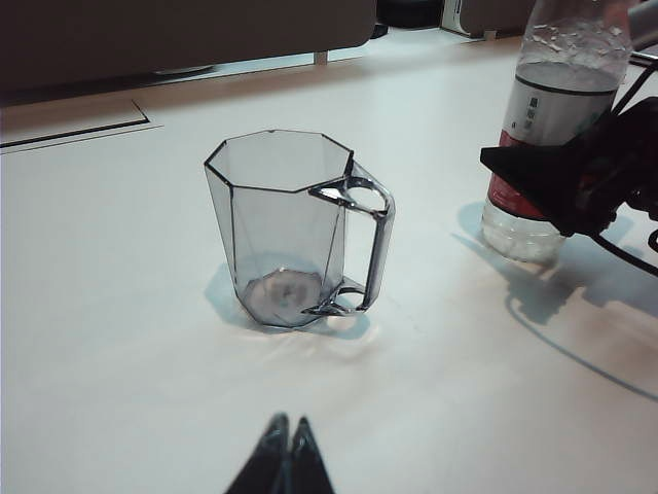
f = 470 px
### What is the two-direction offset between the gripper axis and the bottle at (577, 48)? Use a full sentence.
The alignment correction needed for the bottle at (577, 48) in the end effector's frame is 0.144 metres right and 0.049 metres up.

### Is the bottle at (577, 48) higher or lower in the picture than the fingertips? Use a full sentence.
The bottle at (577, 48) is higher in the picture.

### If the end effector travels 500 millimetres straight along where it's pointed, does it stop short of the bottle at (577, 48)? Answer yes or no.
No.

